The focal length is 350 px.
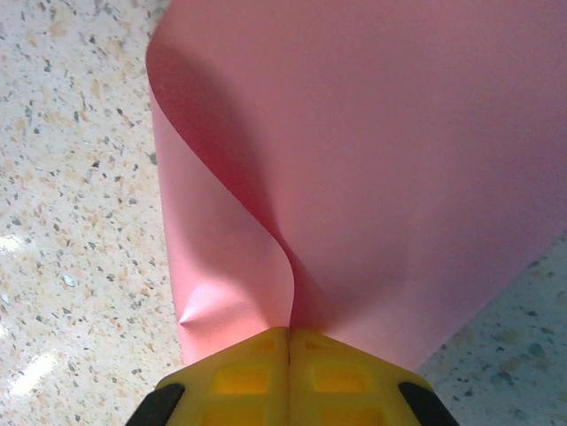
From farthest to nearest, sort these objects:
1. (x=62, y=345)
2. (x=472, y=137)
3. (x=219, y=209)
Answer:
(x=62, y=345), (x=219, y=209), (x=472, y=137)

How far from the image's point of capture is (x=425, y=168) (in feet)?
0.238

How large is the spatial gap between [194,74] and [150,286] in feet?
0.217

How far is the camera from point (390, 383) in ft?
0.205

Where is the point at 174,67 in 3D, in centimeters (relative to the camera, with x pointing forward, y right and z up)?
(8.8, -2.8, 3.8)

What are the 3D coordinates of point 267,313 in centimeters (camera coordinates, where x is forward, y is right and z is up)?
(9.3, -0.5, -2.6)

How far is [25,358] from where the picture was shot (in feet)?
0.481

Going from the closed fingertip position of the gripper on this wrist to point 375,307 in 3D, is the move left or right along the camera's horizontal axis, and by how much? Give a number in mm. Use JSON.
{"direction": "right", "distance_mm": 20}

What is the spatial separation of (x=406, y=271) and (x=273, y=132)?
45mm

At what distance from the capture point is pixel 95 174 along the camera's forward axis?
108mm

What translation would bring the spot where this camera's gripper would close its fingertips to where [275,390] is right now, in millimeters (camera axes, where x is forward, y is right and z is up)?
(-32, -3, 4)

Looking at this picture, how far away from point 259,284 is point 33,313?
0.348 ft

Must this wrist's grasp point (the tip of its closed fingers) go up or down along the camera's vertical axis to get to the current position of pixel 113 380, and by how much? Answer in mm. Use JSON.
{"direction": "down", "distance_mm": 27}

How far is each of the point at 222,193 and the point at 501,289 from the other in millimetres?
69

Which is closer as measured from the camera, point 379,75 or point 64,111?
point 379,75

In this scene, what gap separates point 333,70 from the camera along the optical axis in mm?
75

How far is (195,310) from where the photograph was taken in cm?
10.2

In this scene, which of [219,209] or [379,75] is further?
[219,209]

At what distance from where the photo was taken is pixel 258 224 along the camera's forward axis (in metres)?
0.089

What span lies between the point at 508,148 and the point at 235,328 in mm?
79

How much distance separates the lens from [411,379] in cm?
6.4

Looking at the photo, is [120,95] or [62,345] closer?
[120,95]

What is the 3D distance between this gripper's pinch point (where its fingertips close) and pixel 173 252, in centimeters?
4.3

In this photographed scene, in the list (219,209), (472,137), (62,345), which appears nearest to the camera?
(472,137)

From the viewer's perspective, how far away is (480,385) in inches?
3.22

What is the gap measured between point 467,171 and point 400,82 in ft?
0.074

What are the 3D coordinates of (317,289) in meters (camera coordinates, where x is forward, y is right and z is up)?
(0.087, 0.008, -0.018)
